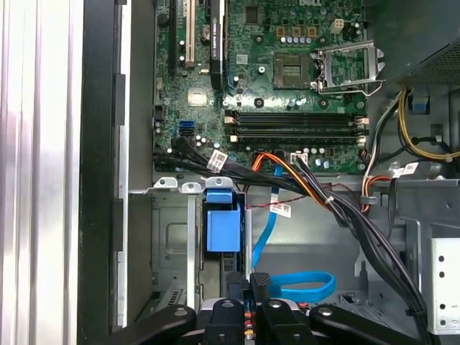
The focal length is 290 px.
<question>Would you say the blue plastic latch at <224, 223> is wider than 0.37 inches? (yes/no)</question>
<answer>yes</answer>
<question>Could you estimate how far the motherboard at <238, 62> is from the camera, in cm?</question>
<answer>The motherboard at <238, 62> sits about 33.1 centimeters away.</answer>
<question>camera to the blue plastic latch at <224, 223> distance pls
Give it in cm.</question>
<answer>The depth is 18.3 centimeters.</answer>
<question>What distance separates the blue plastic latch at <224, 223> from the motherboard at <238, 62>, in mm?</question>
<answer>Straight line: 220 millimeters.</answer>
